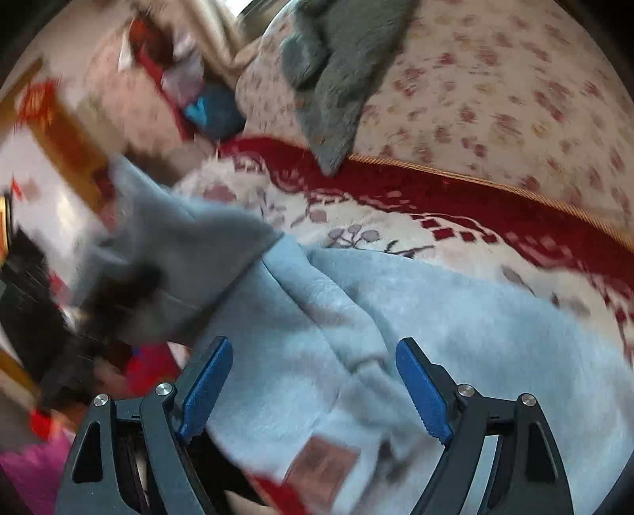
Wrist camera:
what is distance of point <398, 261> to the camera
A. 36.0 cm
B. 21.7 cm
B
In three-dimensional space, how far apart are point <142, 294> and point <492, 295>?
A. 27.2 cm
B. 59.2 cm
A
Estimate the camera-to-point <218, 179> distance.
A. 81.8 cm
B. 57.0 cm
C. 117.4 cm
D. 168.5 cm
B
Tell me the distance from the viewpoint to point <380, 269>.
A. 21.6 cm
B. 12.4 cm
A
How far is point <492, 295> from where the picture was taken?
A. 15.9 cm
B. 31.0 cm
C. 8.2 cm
A
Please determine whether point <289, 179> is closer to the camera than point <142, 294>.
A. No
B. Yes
A
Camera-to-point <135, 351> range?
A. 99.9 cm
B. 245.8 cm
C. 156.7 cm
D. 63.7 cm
D
